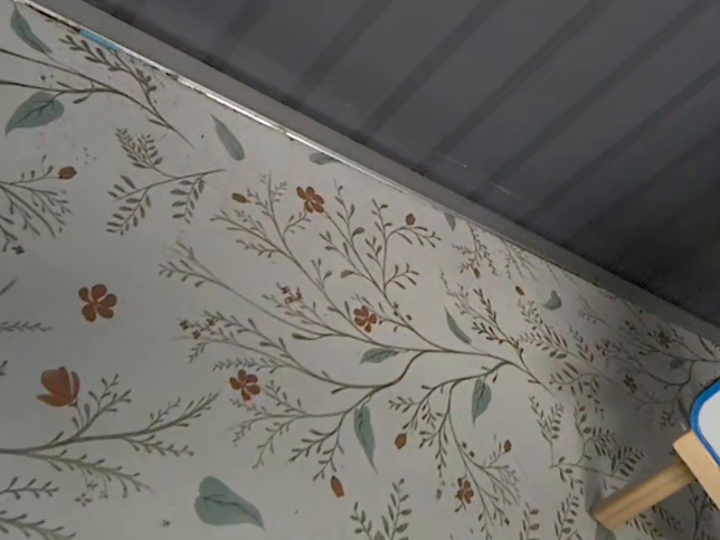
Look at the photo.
> Give the depth of the surface at [83, 309] relative to the camera.
1) 75.7 cm
2) 34.6 cm
2)
> need distance the surface at [417, 390] to the surface at [123, 170]
1) 27.3 cm
2) 18.9 cm
2)
> what is distance of the surface at [169, 79] to the camera
1) 68.6 cm
2) 108.6 cm
3) 27.4 cm
4) 43.3 cm
4)
> Depth comparison between the surface at [305, 524] and the surface at [417, 390]: which is farther?
1) the surface at [417, 390]
2) the surface at [305, 524]
1)
> Compute the depth of the surface at [114, 523] in camera coordinates.
1) 94.6 cm
2) 54.4 cm
3) 18.0 cm
4) 31.3 cm
4)
> What's the depth to the surface at [123, 170]?
1) 23.2 cm
2) 8.2 cm
3) 38.9 cm
4) 13.8 cm
3)
> What distance separates the surface at [591, 280] from the camera?
1) 31.2 cm
2) 60.5 cm
3) 117.3 cm
4) 16.1 cm
2)
> Can you estimate how far the surface at [114, 523] is from the surface at [591, 280]?
1) 24.9 cm
2) 41.4 cm
2)
